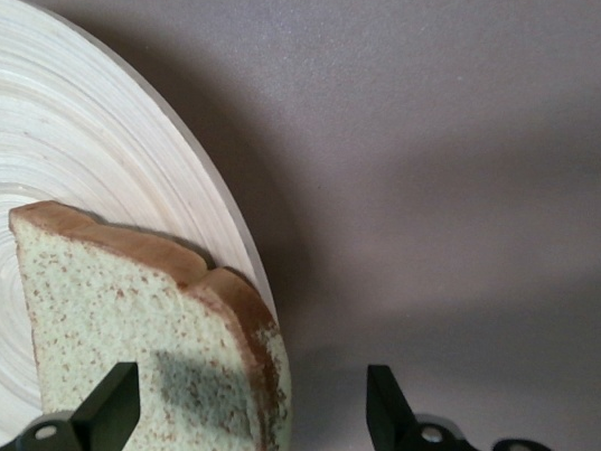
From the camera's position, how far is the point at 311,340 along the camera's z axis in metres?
0.19

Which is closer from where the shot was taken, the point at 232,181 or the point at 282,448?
the point at 282,448

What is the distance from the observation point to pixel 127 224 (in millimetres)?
178

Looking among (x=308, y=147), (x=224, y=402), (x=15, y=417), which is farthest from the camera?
(x=15, y=417)

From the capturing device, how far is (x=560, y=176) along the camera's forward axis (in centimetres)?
14.8

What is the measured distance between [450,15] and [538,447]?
130 millimetres

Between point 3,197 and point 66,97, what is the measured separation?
0.268ft

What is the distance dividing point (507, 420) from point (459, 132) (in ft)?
0.38

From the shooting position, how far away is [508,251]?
0.520 feet

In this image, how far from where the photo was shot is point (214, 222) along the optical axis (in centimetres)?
14.6

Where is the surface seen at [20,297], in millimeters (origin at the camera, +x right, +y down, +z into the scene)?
(-153, 39, 229)

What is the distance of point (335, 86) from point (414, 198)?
2.03 inches

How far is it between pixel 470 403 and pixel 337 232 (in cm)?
8.8

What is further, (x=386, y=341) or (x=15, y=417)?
(x=15, y=417)

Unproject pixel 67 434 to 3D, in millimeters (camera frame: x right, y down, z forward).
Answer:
(-58, 52, 105)

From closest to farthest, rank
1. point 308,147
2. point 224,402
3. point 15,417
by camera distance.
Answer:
point 224,402 → point 308,147 → point 15,417

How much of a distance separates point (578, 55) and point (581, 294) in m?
0.08

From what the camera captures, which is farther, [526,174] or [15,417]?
[15,417]

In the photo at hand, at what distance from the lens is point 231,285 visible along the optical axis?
0.14 metres

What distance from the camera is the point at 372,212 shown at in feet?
0.56

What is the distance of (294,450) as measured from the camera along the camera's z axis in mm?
209

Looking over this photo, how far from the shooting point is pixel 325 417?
0.20 m

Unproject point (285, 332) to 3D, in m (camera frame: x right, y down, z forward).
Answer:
(-0.007, 0.048, 0.195)
